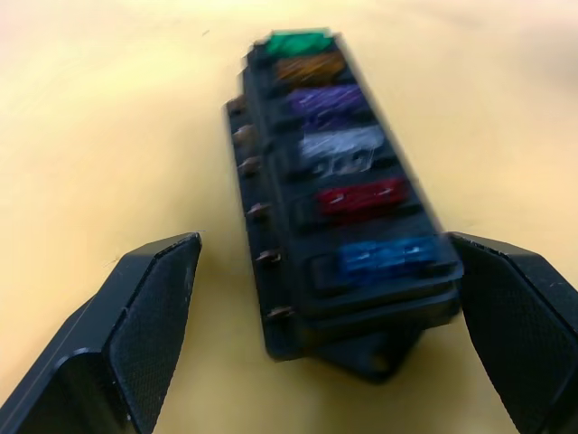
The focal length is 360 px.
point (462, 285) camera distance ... 93 millimetres
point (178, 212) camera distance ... 117 millimetres
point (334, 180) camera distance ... 95 millimetres
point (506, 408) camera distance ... 74 millimetres
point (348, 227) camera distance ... 87 millimetres
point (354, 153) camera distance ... 99 millimetres
